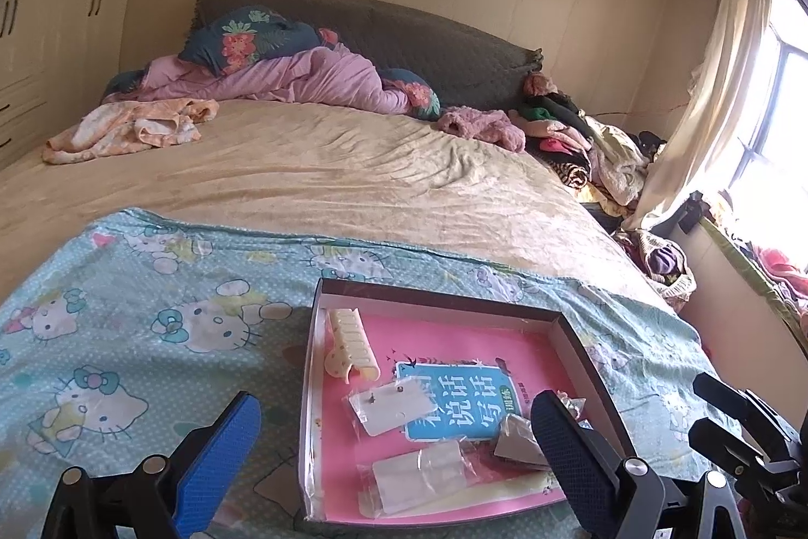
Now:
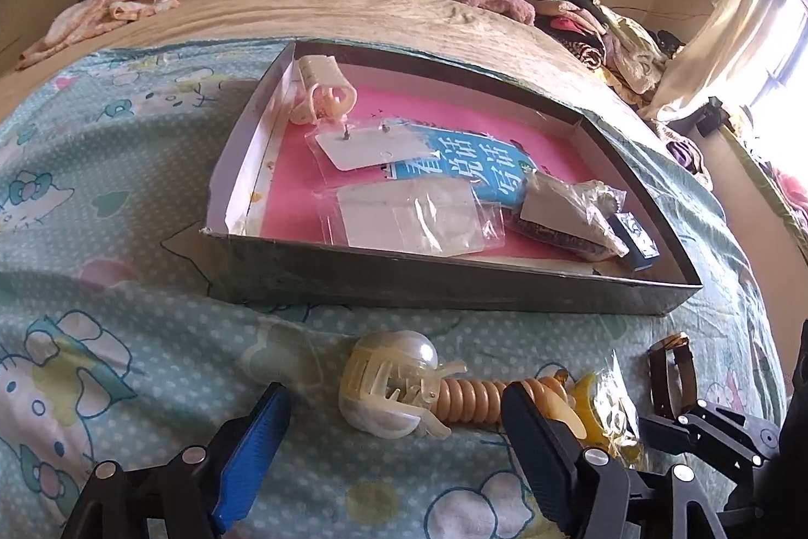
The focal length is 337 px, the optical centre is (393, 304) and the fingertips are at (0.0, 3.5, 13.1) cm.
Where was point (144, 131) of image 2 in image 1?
[207, 369]
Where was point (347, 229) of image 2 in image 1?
[380, 493]
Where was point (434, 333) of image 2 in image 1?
out of view
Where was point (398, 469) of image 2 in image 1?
out of view
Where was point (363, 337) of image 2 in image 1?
out of view
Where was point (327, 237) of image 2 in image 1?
[367, 495]
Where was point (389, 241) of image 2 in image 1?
[406, 496]
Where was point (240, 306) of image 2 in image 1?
[319, 537]
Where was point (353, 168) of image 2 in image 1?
[380, 433]
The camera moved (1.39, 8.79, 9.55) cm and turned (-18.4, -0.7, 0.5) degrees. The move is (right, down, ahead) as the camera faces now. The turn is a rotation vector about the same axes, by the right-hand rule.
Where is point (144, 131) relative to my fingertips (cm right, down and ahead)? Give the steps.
Match in image 1: (207, 369)
Lens distortion: too large to triangulate
Depth ≈ 15.1 cm
Right of the camera ≈ -16.1 cm
Down from the camera ≈ -11.2 cm
Offset = (right, down, depth) − fingertips = (-16.1, -11.2, 15.1) − (0.0, 3.5, 13.1) = (-16.1, -14.7, 2.0) cm
Would closing now pinch that exact spot? no
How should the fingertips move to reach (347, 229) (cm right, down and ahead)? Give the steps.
Match in image 1: (380, 493)
Lens distortion: too large to triangulate
Depth ≈ 13.9 cm
Right of the camera = (x − centre x) × depth / focal length = (347 − 393) × 13.9 / 337 = -1.9 cm
Down from the camera = (y − centre y) × depth / focal length = (229 − 304) × 13.9 / 337 = -3.1 cm
Offset = (right, down, depth) − fingertips = (-1.9, -3.1, 13.9) − (0.0, 3.5, 13.1) = (-1.9, -6.6, 0.8) cm
Would closing now pinch that exact spot? no
